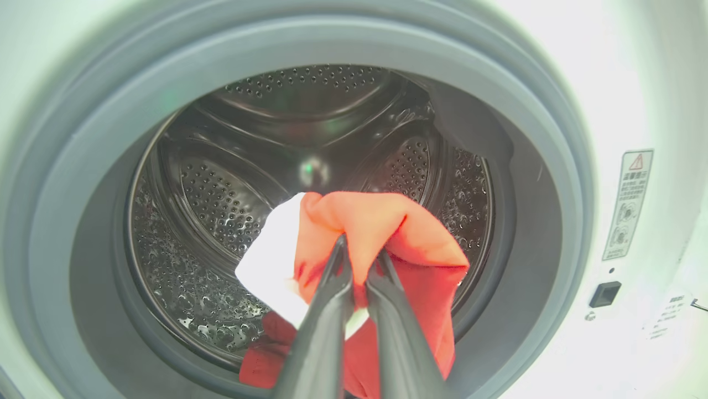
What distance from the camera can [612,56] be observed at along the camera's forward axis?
0.386ft

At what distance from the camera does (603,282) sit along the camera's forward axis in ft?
0.598

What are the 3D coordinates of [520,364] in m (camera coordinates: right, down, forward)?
(0.117, 0.119, 0.187)

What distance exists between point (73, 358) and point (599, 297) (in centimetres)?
32.0

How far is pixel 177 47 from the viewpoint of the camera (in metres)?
0.086

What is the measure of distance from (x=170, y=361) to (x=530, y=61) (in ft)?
0.938

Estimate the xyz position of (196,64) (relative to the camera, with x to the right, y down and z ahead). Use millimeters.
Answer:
(-52, -43, 87)

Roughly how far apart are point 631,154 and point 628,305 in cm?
11.5

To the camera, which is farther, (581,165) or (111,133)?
(581,165)

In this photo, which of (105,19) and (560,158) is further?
(560,158)

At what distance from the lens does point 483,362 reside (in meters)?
0.195

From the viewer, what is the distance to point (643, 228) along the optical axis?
0.167 metres

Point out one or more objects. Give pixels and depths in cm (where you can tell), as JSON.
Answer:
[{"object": "clothes", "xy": [387, 233]}, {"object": "washing machine", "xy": [553, 83], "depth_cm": 11.5}]

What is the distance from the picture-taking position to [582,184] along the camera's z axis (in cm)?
14.5

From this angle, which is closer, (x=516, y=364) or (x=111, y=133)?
(x=111, y=133)

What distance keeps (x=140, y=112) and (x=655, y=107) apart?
23.6 cm

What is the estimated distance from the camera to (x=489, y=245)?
0.194 m

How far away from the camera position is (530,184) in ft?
0.467
